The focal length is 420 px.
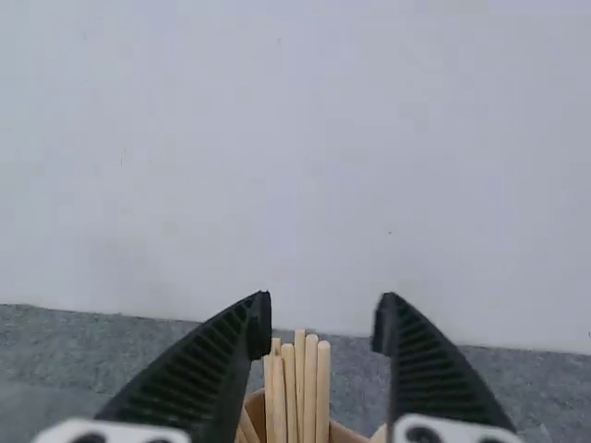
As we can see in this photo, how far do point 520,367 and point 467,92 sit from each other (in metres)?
0.291

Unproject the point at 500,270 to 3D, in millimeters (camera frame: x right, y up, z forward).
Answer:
(198, -50, 424)

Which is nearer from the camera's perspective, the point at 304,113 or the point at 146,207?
the point at 304,113

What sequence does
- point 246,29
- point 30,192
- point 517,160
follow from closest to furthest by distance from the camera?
point 246,29, point 517,160, point 30,192

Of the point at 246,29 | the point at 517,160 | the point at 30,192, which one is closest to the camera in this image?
the point at 246,29

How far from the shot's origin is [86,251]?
441 millimetres

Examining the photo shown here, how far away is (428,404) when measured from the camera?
81 millimetres

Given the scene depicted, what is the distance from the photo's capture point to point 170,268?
17.53 inches

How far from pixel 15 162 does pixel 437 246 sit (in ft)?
1.371

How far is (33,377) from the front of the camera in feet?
1.271

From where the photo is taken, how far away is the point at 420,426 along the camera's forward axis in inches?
2.88

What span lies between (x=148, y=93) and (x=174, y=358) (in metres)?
0.323

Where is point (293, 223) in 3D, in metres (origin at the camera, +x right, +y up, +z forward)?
(-0.011, -0.002, 0.413)

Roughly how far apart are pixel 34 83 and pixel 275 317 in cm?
32.2

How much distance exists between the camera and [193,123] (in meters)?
0.372

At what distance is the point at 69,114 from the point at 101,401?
0.257 meters

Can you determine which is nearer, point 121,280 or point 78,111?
point 78,111

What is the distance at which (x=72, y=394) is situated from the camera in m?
0.374

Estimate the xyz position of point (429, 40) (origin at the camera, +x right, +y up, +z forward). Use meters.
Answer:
(0.099, 0.143, 0.330)

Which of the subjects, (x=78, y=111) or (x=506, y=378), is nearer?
(x=78, y=111)

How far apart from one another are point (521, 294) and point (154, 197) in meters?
0.386

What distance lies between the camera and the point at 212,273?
44.5cm

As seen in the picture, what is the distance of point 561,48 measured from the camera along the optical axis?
12.88 inches
